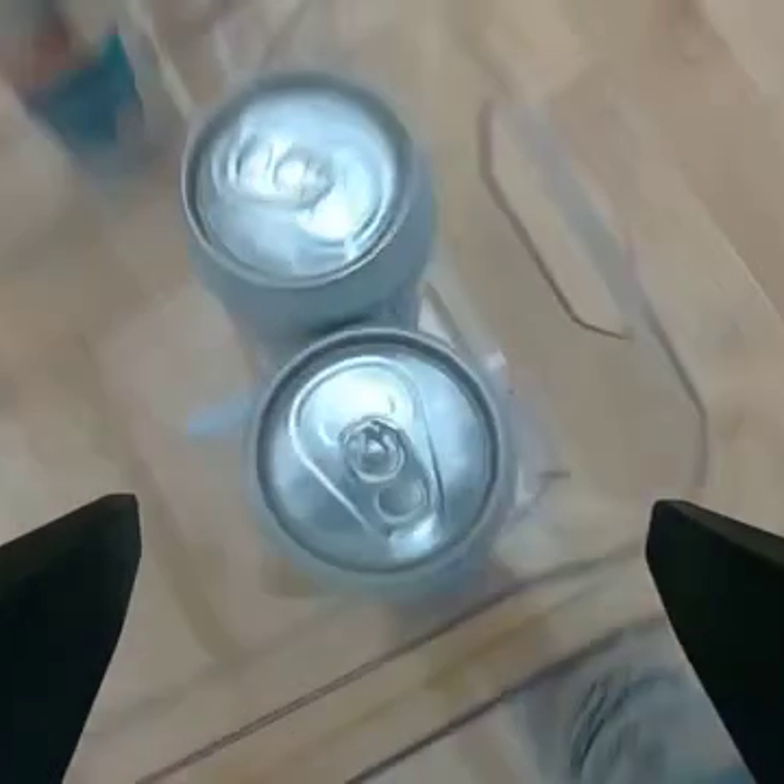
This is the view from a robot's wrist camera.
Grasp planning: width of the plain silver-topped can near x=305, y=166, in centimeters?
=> 5.7
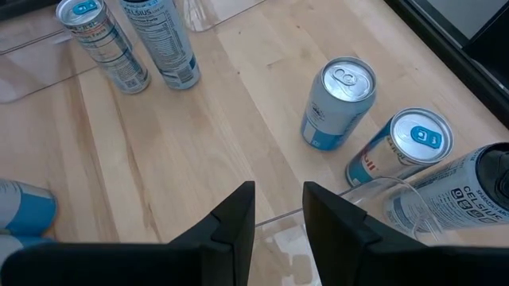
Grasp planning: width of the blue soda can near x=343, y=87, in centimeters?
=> 6.3
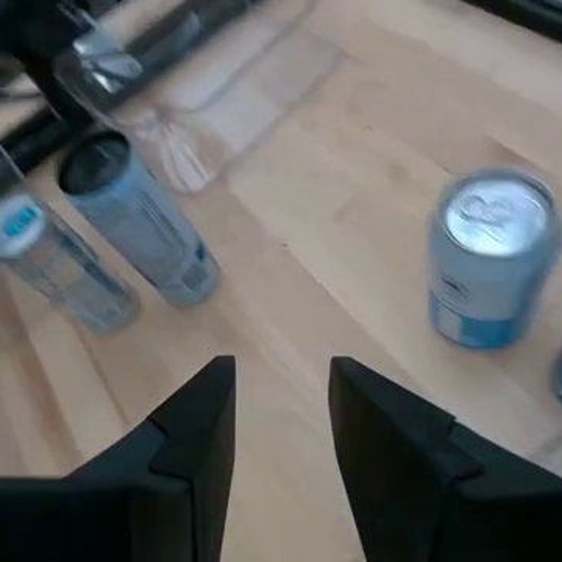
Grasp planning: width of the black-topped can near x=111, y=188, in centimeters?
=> 5.3
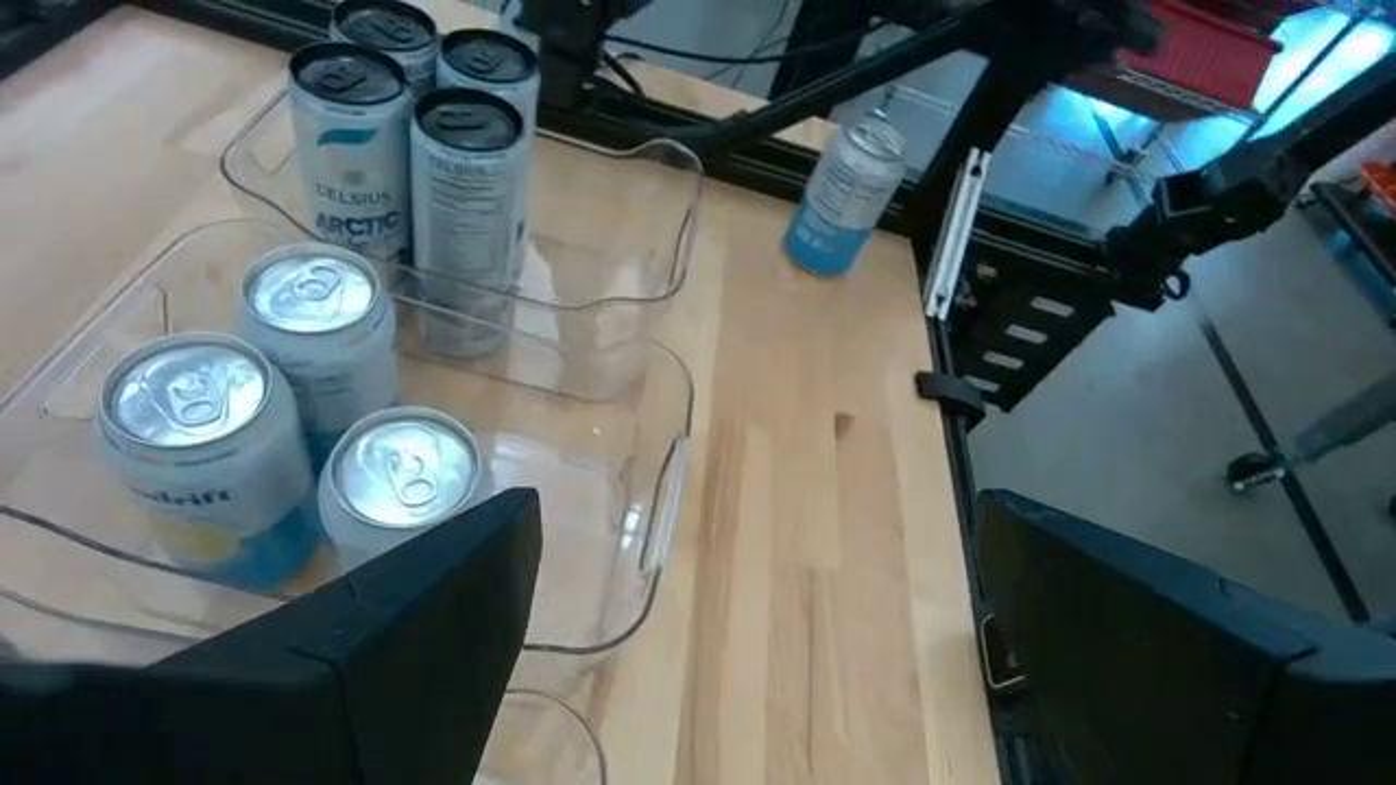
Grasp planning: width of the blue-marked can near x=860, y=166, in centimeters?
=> 6.3
